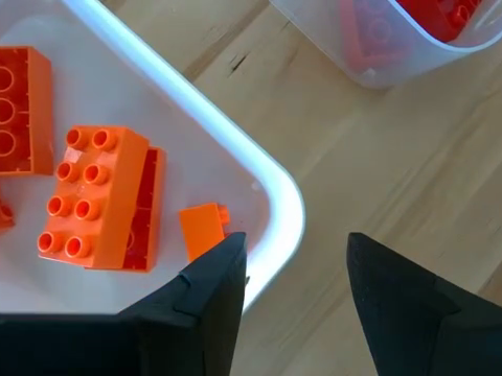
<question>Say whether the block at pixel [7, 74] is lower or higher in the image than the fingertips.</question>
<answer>higher</answer>
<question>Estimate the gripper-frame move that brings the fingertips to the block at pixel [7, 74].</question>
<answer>left: 14.4 cm / up: 5.3 cm / forward: 8.3 cm</answer>
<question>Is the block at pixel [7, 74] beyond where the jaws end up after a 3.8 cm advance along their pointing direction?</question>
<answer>yes</answer>
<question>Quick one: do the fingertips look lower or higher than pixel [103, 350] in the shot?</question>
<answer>higher</answer>
